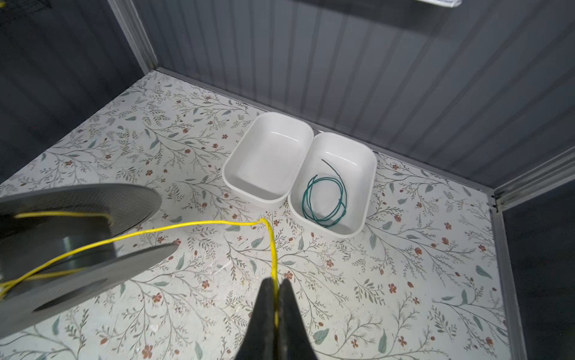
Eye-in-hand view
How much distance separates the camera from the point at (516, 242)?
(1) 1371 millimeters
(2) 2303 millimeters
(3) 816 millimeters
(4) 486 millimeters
(4)
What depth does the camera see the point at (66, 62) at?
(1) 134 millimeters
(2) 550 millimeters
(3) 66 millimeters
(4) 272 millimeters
(2)
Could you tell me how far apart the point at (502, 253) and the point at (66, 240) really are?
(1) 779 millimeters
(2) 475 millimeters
(1)
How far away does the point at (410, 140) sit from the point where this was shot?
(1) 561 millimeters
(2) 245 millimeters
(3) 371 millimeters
(1)
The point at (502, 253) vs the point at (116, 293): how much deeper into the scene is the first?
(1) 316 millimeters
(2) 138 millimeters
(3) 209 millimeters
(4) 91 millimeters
(4)
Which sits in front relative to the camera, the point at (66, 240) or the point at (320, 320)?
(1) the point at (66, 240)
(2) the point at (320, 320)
(1)
